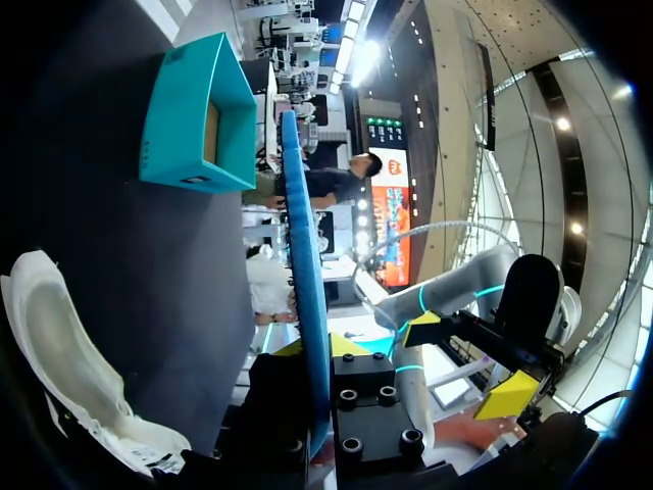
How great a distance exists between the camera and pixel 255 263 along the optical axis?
1.389 m

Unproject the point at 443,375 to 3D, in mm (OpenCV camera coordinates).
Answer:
(1240, 1304, 1726)

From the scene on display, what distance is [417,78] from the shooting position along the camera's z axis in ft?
15.357

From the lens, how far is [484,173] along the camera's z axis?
393.1cm

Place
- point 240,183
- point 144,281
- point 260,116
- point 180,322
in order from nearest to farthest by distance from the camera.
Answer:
point 144,281
point 180,322
point 240,183
point 260,116

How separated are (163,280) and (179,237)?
4.44 inches

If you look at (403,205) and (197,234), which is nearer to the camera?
(197,234)

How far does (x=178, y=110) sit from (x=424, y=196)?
21.736ft

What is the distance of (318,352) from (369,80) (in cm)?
850.2

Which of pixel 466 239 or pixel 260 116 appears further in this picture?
pixel 466 239

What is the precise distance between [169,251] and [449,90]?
661.3cm

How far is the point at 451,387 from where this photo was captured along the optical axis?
2.245m

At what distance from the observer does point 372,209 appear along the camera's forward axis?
6.470 meters

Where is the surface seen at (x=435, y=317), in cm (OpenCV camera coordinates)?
(9.6, 5.9, 16.4)

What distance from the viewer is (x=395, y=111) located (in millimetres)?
6034

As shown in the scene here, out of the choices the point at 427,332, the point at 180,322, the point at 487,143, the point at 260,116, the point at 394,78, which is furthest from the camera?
the point at 394,78

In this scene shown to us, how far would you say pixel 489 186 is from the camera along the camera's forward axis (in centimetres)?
387.4

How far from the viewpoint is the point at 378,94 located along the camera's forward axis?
5.875 m

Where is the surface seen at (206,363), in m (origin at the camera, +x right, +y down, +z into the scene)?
(-0.310, 0.300, 0.449)

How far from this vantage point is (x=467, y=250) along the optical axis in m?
4.574

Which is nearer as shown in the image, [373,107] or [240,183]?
[240,183]

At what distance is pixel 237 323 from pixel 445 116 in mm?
6390

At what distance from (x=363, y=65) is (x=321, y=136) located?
2.977 meters
